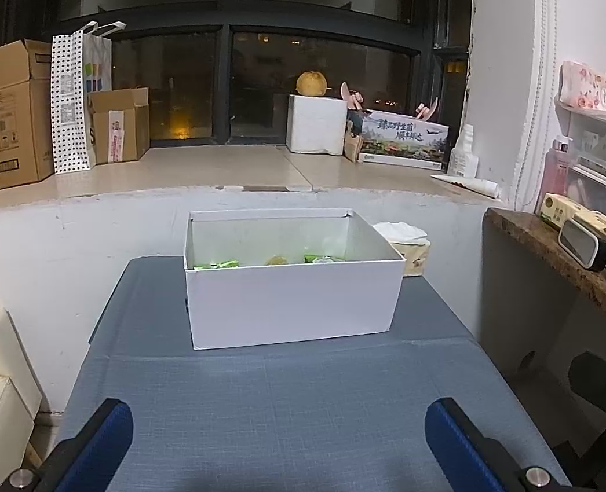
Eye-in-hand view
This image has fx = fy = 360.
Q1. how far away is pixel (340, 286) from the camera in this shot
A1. Maybe 0.450 metres.

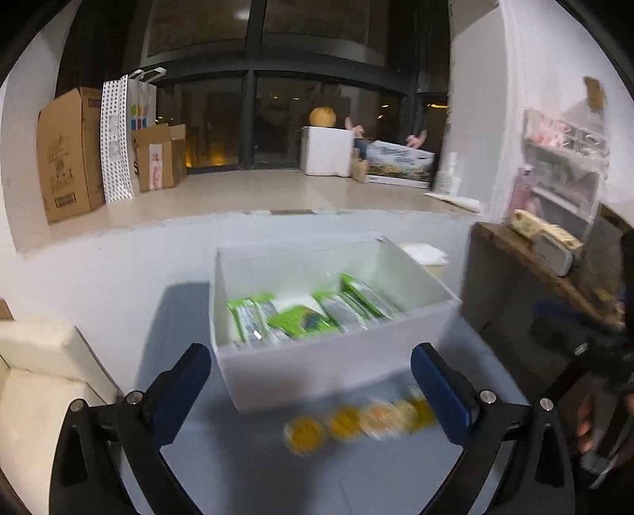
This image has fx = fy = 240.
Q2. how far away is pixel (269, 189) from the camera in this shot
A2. Maybe 0.617 metres.

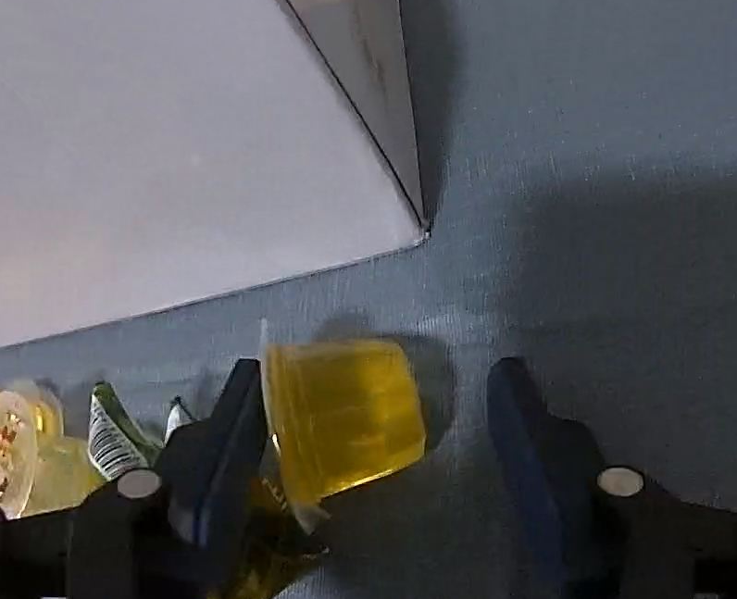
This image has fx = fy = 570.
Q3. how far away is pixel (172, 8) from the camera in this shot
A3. Maybe 0.090 metres.

